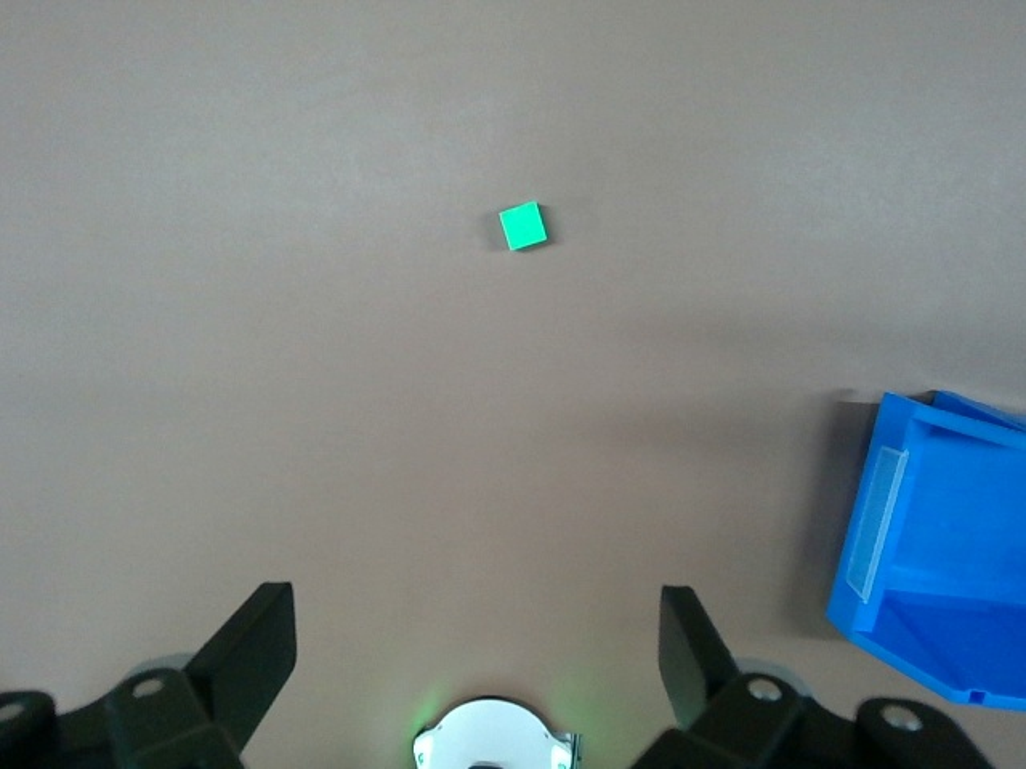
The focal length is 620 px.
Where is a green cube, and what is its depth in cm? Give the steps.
Location: (521, 220)
Edges: (517, 207), (529, 245)
Size in pixels = √((529 - 517)² + (245 - 207)²) = 40 px
True size ≈ 3.6 cm
Distance = focal length × true size / size in pixels = 620 × 3.6 / 40 = 55.8 cm
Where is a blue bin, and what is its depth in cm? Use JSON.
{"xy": [927, 596], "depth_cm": 64.6}
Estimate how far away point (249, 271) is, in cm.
61.9
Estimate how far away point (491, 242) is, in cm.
59.7
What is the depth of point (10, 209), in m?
0.62
